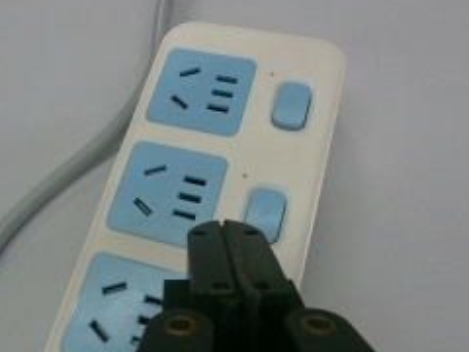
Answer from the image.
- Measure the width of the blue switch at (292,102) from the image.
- 0.011 m.
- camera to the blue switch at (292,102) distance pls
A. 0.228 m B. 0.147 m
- B
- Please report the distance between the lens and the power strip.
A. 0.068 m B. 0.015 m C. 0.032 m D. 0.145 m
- D
